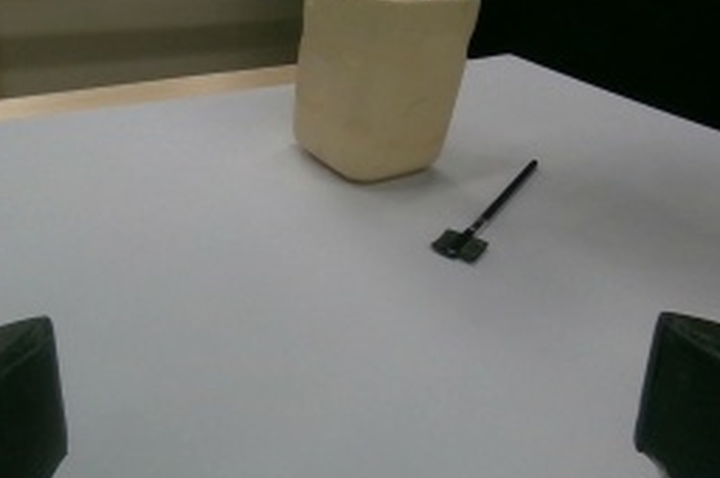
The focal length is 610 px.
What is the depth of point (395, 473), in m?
0.209
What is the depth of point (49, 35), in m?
1.416
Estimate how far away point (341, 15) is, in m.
0.336
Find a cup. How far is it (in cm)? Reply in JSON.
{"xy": [383, 52], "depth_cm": 33.1}
